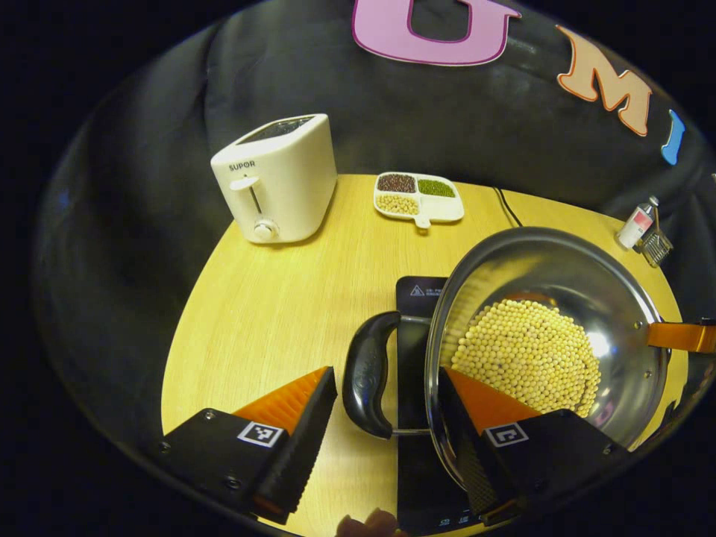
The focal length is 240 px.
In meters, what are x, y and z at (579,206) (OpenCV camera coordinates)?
(0.585, -0.198, 0.412)

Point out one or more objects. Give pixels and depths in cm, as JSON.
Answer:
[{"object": "silver pot", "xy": [550, 261], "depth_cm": 17.0}, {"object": "white toaster", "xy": [277, 179], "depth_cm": 22.6}]

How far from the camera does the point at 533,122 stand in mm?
273

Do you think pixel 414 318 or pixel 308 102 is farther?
pixel 308 102

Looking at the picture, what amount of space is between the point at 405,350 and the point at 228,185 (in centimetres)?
26.4

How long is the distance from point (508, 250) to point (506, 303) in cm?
6.3

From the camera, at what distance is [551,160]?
33.1 cm

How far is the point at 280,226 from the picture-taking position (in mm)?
274

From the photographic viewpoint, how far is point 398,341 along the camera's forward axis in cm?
18.7

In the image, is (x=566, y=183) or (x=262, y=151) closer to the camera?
(x=262, y=151)

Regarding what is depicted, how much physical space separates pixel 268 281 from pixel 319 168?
0.601 feet

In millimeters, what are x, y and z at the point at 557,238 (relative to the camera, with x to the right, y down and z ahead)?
(175, -32, 155)

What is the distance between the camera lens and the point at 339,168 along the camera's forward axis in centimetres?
44.5

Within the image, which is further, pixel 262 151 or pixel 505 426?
pixel 262 151

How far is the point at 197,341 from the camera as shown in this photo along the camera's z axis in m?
0.218

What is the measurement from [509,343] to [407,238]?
0.214 metres

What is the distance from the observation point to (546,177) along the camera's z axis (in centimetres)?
37.4

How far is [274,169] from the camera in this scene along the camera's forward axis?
216 mm
